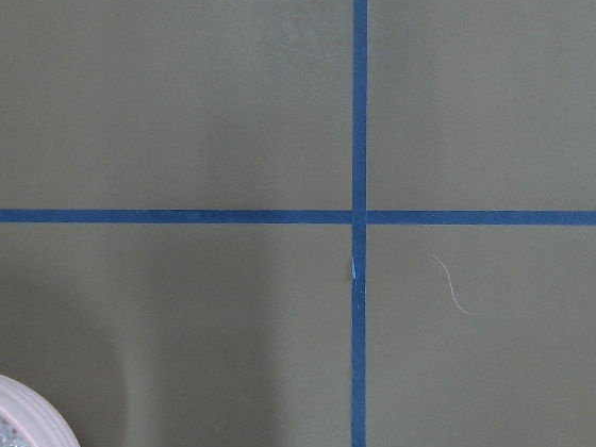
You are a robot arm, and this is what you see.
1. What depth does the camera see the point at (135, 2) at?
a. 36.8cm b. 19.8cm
a
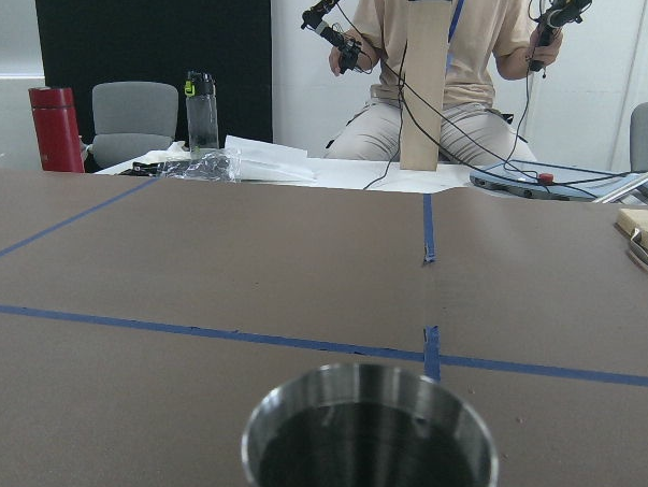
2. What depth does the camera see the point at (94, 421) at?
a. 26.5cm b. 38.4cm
a
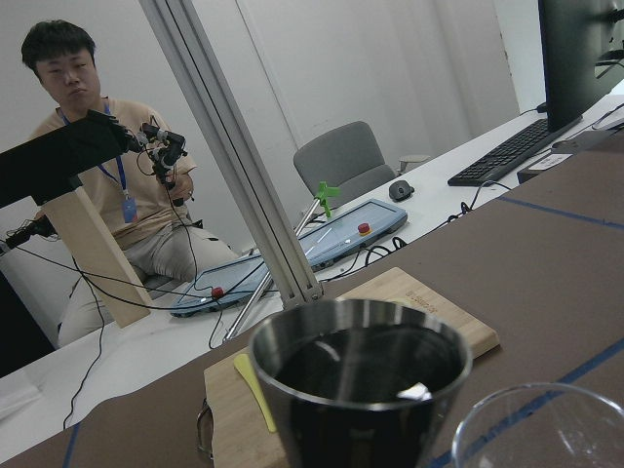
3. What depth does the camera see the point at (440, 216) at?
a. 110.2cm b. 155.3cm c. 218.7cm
a
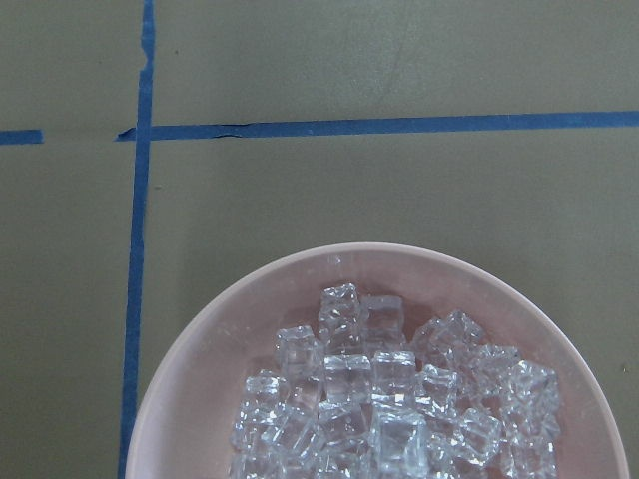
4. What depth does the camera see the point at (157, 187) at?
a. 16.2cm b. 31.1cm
b
